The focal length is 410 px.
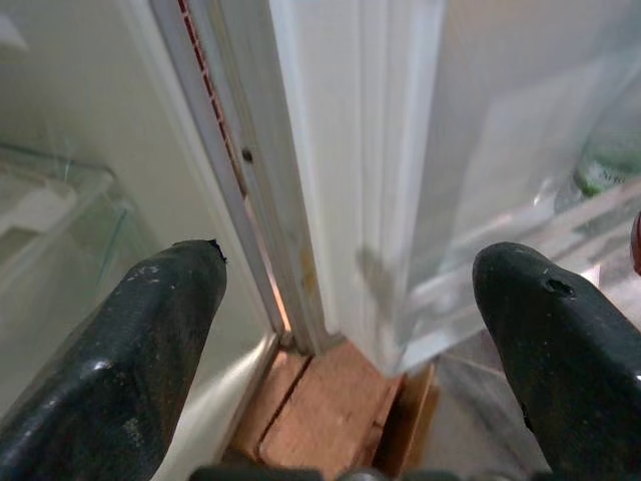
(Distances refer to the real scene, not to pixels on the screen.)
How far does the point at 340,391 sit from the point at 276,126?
346mm

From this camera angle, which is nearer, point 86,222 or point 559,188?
point 86,222

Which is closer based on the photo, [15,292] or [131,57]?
[131,57]

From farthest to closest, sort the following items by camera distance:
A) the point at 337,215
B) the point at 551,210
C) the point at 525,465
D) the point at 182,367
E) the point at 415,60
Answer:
the point at 525,465, the point at 551,210, the point at 337,215, the point at 415,60, the point at 182,367

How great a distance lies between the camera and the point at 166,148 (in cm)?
26.0

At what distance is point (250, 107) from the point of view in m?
0.21

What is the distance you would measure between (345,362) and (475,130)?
1.012 ft

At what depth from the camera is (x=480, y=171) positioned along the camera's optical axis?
1.130 feet

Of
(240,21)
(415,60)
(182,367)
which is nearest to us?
(182,367)

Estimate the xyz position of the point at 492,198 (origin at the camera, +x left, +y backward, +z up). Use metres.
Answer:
(-0.161, -0.383, 0.042)

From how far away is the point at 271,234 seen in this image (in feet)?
1.00

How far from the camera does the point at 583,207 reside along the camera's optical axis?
37.1cm

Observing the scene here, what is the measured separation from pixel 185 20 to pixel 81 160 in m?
0.17

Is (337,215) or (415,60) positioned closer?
(415,60)

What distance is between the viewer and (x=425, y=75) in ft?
0.47

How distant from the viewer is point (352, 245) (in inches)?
10.17

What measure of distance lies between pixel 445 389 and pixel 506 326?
2.108ft

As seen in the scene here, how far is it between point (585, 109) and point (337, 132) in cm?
27.0

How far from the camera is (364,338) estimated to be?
1.160 feet

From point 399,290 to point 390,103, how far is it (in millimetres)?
124

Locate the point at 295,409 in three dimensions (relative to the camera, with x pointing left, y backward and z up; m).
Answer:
(0.031, -0.462, -0.190)

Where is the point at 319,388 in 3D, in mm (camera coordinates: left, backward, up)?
(4, -474, -170)

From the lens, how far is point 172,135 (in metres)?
0.25
